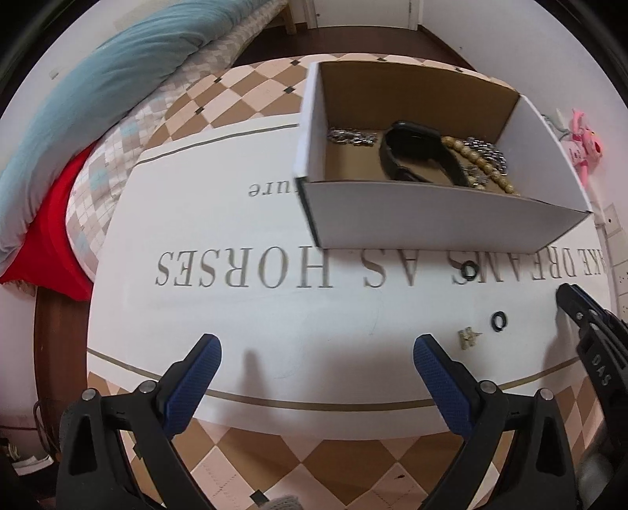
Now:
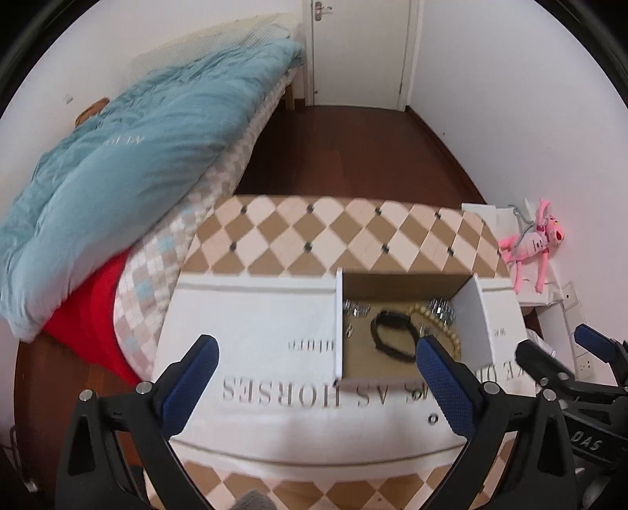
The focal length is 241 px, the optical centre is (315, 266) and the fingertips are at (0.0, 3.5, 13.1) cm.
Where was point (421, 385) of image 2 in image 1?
[474, 255]
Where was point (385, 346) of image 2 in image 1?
[404, 171]
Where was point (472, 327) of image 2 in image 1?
[539, 167]
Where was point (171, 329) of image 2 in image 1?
[119, 212]
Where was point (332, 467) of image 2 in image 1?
[316, 409]
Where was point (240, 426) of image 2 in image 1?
[169, 325]
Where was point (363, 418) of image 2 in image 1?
[374, 310]
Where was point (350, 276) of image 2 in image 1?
[334, 74]
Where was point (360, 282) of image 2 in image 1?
[353, 92]
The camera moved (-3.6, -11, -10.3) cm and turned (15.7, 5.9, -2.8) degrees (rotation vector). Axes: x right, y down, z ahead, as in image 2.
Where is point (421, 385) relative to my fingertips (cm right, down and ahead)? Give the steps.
Same point in image 1: (474, 255)
Lens distortion: too large to triangulate
Depth by eye ≈ 25.2 cm
Right of the camera ≈ 13.1 cm
Down from the camera ≈ 14.7 cm
Offset = (right, down, depth) − fingertips = (13.1, 14.7, 25.2) − (0.0, 3.5, 13.1) = (13.1, 11.2, 12.1) cm
Between the fingers? no
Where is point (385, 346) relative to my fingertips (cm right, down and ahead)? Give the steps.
Same point in image 1: (404, 171)
Lens distortion: too large to triangulate
Depth by eye ≈ 26.8 cm
Right of the camera ≈ 8.3 cm
Down from the camera ≈ 9.5 cm
Offset = (right, down, depth) − fingertips = (8.3, 9.5, 26.8) − (0.0, 3.5, 13.1) = (8.3, 6.0, 13.7) cm
Between the fingers? no
